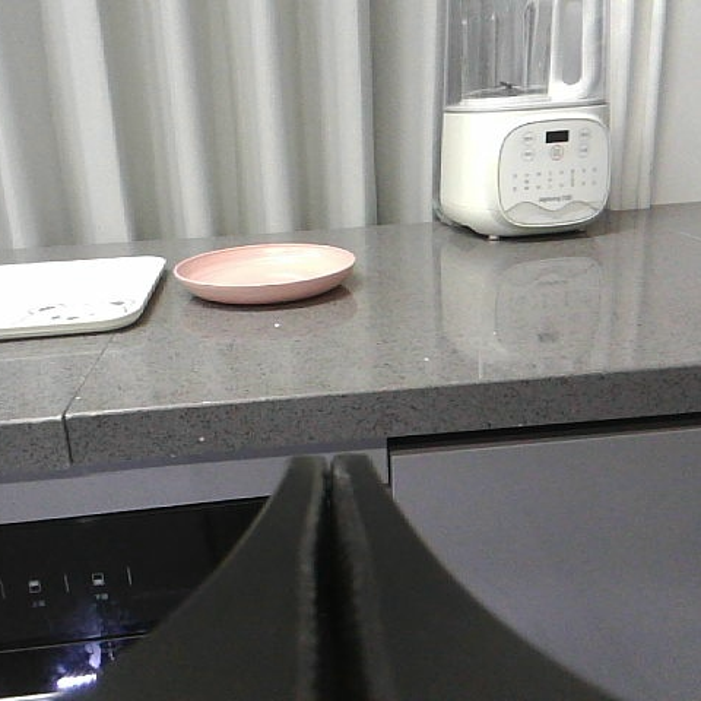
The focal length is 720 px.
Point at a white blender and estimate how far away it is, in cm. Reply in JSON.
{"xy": [526, 113], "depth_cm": 90.6}
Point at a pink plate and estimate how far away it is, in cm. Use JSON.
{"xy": [303, 262], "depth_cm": 85.7}
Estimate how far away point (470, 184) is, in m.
0.96
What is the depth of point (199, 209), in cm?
111.8
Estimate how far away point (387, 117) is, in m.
1.14
